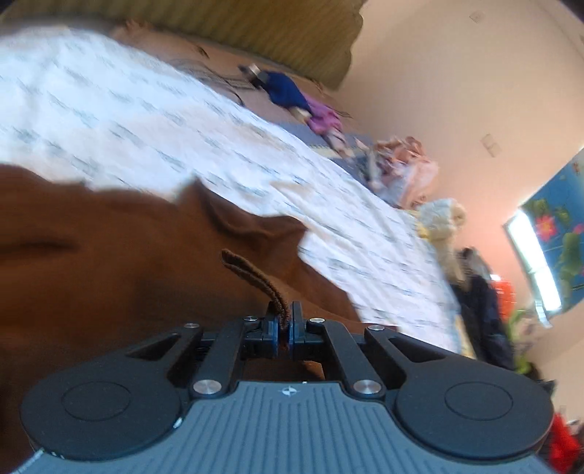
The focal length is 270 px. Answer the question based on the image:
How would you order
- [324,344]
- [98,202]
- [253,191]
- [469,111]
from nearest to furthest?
1. [324,344]
2. [98,202]
3. [253,191]
4. [469,111]

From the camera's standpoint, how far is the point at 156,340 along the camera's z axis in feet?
0.269

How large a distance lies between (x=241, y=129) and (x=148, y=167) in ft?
0.625

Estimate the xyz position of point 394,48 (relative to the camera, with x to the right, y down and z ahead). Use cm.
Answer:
(86.3, -158.9, 165.4)

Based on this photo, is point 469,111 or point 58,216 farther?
point 469,111

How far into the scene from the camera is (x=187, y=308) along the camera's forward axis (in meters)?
0.214

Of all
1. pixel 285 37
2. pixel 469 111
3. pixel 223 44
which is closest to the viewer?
pixel 223 44

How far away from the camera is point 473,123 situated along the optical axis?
156.8cm

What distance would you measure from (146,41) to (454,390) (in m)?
0.877

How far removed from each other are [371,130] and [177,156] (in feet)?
6.654

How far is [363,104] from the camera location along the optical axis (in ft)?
6.329

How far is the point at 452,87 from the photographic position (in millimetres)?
1550

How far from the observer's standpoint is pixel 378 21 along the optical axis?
1.407 m

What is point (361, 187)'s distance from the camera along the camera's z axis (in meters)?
0.607

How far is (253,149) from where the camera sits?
0.403m

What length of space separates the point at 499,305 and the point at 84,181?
133.5 centimetres

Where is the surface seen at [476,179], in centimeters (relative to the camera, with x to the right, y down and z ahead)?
(146.9, -50.4, 169.6)

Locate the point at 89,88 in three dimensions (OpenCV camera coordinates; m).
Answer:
(-0.248, -0.198, 0.231)

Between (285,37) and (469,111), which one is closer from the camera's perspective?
(285,37)

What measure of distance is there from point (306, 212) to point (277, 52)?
46.13 inches

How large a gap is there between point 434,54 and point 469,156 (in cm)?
86.5

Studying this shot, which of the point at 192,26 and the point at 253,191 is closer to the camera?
the point at 253,191

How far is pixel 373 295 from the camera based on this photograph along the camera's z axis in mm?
430
